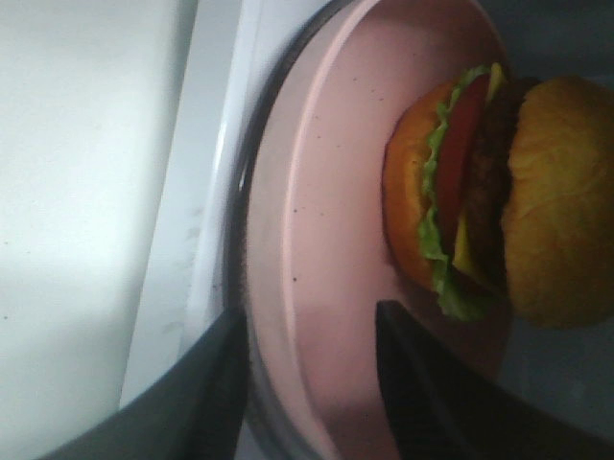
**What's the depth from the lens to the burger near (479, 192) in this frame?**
Approximately 184 millimeters.

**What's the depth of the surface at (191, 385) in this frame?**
Approximately 77 millimeters.

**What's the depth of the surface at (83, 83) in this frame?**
Approximately 157 millimeters.

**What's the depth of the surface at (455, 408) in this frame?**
Approximately 77 millimeters.

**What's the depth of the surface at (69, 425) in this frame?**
Approximately 168 millimeters.

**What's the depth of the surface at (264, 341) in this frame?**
Approximately 143 millimeters.

